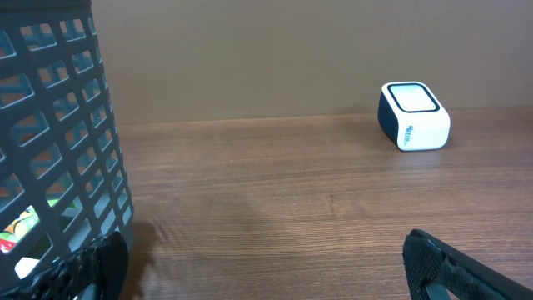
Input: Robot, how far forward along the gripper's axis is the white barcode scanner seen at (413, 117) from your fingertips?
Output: ~35.6 cm
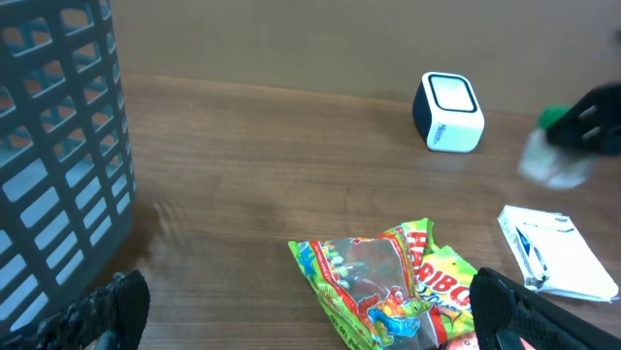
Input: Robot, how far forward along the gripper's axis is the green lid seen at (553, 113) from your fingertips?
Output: ~28.3 cm
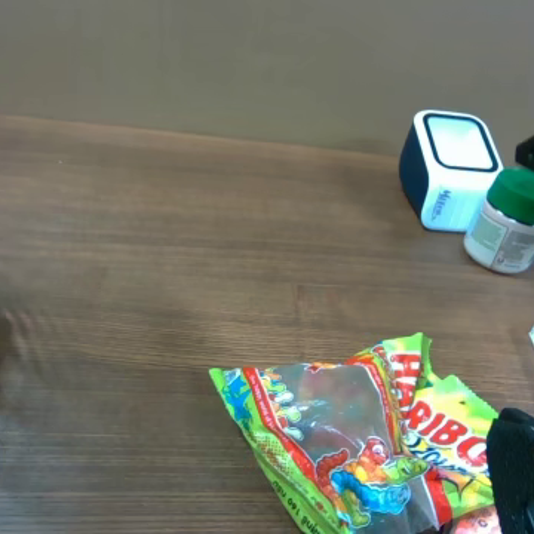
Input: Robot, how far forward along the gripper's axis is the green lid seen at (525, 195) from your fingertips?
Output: ~33.8 cm
